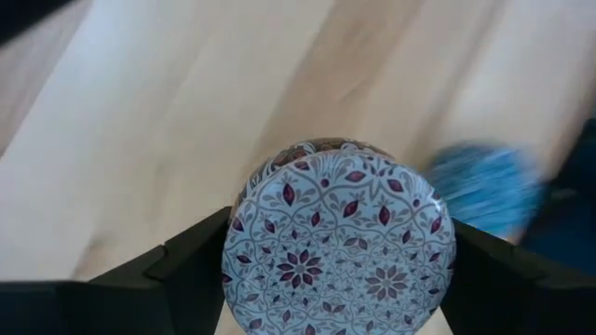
the spot at 371,297/the spot at 206,80 closer to camera:
the spot at 371,297
dist the spot at 18,132 to the spot at 206,80:
8 centimeters
the spot at 183,175 z-depth:
14 centimeters
the spot at 182,146 distance to camera:
14 centimeters
larger camera distance the spot at 411,68 or the spot at 18,132:
the spot at 411,68
dist the spot at 297,86 to the spot at 411,68:
7 centimeters
the spot at 297,86 z-depth:
16 centimeters
